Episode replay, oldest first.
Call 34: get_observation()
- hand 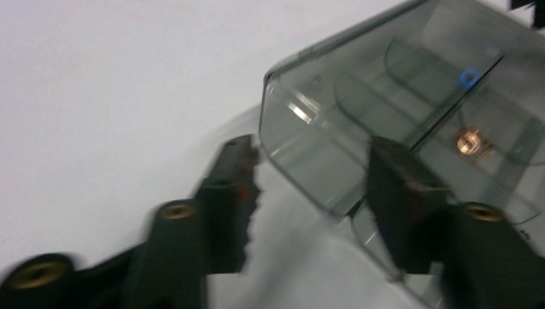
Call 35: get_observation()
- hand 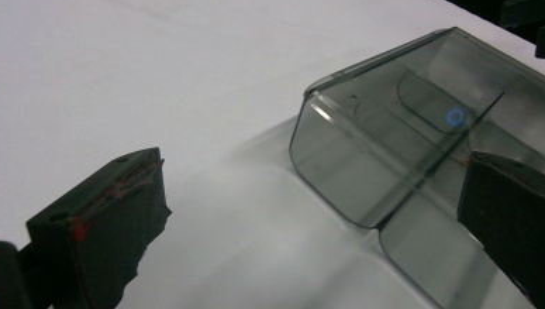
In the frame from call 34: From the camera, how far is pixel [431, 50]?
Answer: 242 mm
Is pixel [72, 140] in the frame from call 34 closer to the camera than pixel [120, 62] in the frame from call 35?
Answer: Yes
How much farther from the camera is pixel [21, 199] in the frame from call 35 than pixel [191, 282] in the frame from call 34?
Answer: 77 mm
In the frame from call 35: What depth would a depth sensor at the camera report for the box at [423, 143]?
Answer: 204 mm
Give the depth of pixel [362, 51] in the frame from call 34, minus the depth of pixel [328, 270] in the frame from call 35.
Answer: 48 mm
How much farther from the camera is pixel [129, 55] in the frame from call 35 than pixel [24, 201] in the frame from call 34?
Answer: 74 mm
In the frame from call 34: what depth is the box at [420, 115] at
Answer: 196 mm
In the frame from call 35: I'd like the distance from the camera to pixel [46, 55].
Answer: 191 mm
